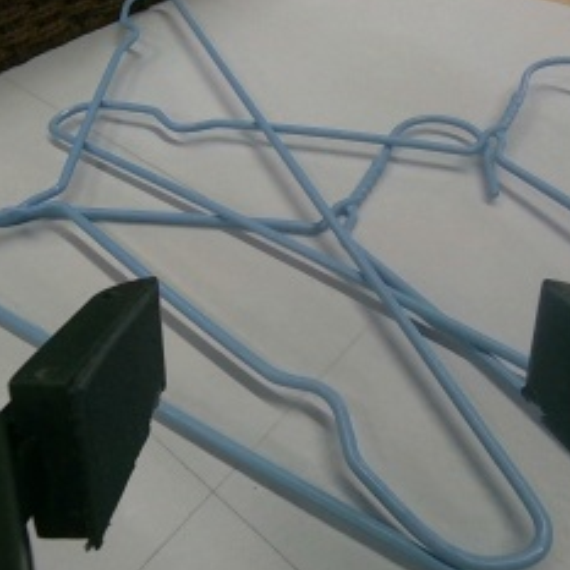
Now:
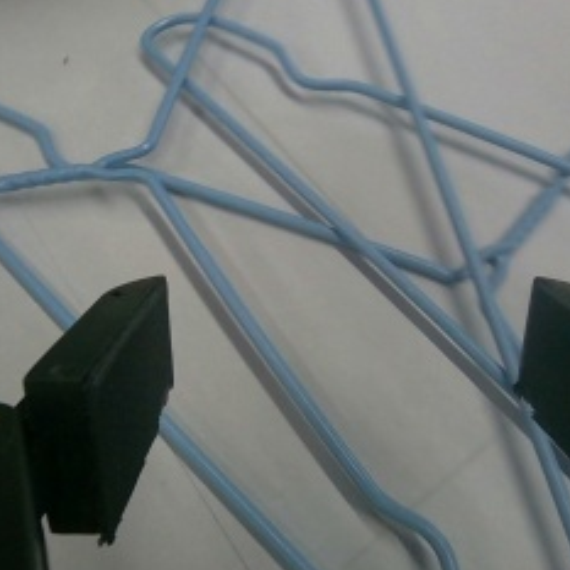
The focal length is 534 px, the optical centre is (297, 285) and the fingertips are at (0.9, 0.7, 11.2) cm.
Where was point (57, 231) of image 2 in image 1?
out of view
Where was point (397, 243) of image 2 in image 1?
[268, 214]
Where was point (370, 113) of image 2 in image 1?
[236, 141]
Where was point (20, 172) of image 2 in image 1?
out of view
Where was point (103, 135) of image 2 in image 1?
[25, 193]
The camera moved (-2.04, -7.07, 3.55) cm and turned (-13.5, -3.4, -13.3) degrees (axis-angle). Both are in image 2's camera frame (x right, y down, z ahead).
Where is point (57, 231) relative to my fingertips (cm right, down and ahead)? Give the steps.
In image 1: out of view, so can't triangulate
Depth by eye ≈ 18.5 cm
Right of the camera = (x − centre x) × depth / focal length = (57 − 297) × 18.5 / 534 = -8.3 cm
Down from the camera = (y − centre y) × depth / focal length = (231 − 285) × 18.5 / 534 = -1.9 cm
From the fingertips = (right, down, depth) − fingertips = (-8.3, -1.9, 18.5) − (0.9, 0.7, 11.2) = (-9.2, -2.6, 7.3) cm
Would closing now pinch that exact spot? no
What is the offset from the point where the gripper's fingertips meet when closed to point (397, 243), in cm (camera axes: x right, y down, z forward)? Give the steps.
In image 1: (268, 214)
Lens distortion: small
Corrected for the turn = (268, 214) rotated by (13.5, 3.4, 13.3) degrees = (332, 79)
Disparity in y = 79 − 243 = -164 px
Pixels from centre = 79 − 285 = -206 px
Depth = (focal length × move down − pixels from centre × move ahead) / disparity = (534 × (-7.07) − (-206) × 3.55) / (-164) = (-3775.38 − (-731.3)) / (-164) = -3044.08 / (-164) = 18.6 cm
Right of the camera = (x − centre x) × depth / focal length = (397 − 297) × 18.6 / 534 = 3.5 cm
Down from the camera = (y − centre y) × depth / focal length = (243 − 285) × 18.6 / 534 = -1.5 cm
From the fingertips = (right, down, depth) − fingertips = (3.5, -1.5, 18.6) − (0.9, 0.7, 11.2) = (2.6, -2.2, 7.4) cm
Would closing now pinch that exact spot? no
